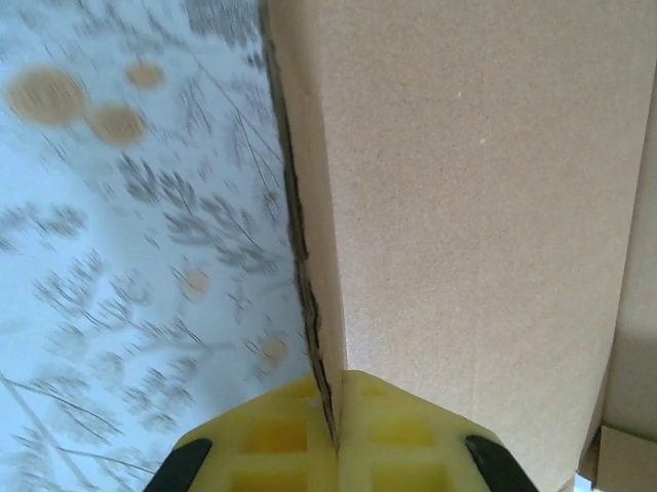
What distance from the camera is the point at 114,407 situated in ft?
0.638

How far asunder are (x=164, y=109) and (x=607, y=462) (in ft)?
1.121

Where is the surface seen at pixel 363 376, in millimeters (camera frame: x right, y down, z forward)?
(7, 28, 87)

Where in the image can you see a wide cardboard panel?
(472, 205)

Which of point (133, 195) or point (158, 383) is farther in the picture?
point (133, 195)

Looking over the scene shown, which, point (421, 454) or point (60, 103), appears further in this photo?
point (60, 103)

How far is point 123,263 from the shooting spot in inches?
8.43

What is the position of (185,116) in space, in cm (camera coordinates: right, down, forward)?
(-9.2, -8.2, 24.9)

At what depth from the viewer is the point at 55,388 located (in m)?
0.189

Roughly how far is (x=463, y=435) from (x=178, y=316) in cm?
18.4

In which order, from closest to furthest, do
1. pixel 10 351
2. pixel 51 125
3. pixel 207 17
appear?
pixel 10 351 → pixel 51 125 → pixel 207 17

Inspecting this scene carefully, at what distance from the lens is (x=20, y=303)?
0.195 m

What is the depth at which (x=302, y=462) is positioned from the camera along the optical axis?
61 millimetres

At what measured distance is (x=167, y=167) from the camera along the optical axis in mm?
237

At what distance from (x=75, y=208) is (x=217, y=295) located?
8.9cm

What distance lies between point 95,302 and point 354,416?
0.604 ft

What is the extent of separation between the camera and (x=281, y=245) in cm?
24.5

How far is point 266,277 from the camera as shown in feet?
0.775
